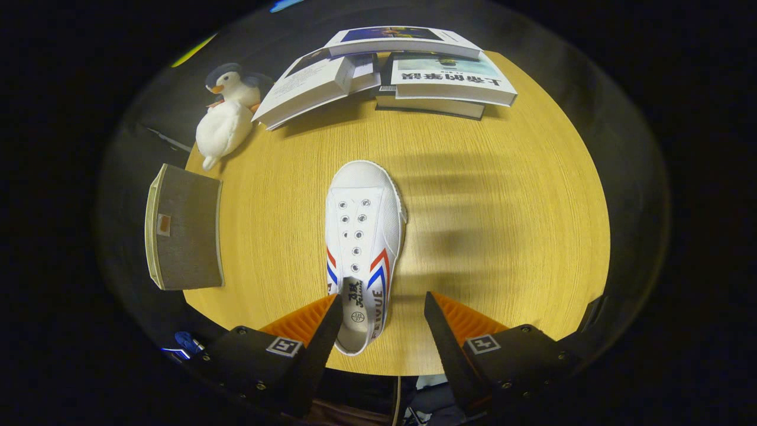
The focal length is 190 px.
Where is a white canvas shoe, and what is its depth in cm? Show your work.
Pixel: (366, 216)
Opposite edges: (327, 257), (396, 257)
Apparent size = 396 − 327 = 69 px
True size ≈ 6.9 cm
Depth = focal length × true size / apparent size = 190 × 6.9 / 69 = 19.0 cm
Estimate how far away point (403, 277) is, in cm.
21.8
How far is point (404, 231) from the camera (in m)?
0.223
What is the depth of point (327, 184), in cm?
26.1
